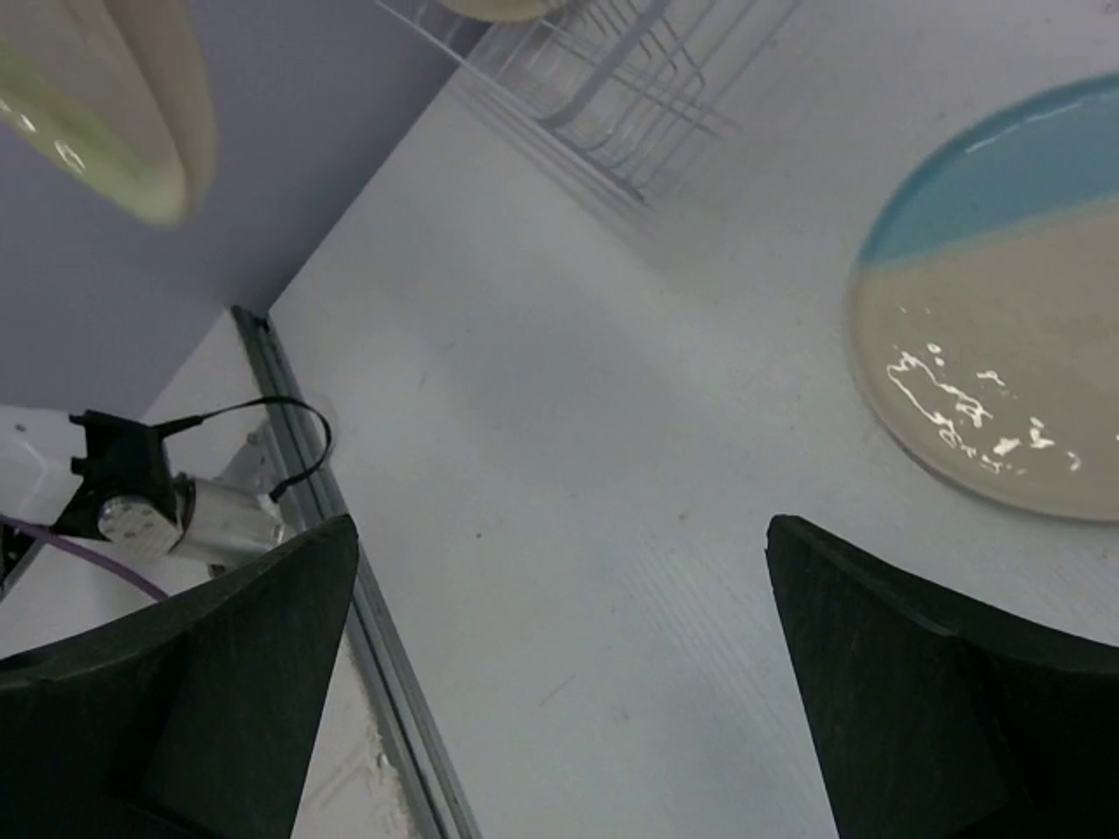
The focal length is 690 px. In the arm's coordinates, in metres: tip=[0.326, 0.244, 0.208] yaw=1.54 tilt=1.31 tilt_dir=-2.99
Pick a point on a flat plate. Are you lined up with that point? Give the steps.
Flat plate: pixel (1014, 332)
Going straight down, the gripper lands at: (829, 632)
Offset right in the image ~ 0.103 m
Offset up in the image ~ 0.124 m
Image right, in the arm's axes = (cos(yaw), sin(yaw)) = (cos(1.54), sin(1.54)) = (0.031, 1.000)
Image up, in the arm's axes = (-sin(yaw), cos(yaw)) = (-1.000, 0.031)
Move = offset right * image right + offset up * image up = 0.103 * (0.031, 1.000) + 0.124 * (-1.000, 0.031) = (-0.121, 0.107) m
New position = tip + move = (0.326, 0.244) + (-0.121, 0.107) = (0.205, 0.351) m
Length of the move = sqrt((-0.121)**2 + 0.107**2) = 0.162 m
Lined up (within 0.02 m)? 0.162 >= 0.02, so no
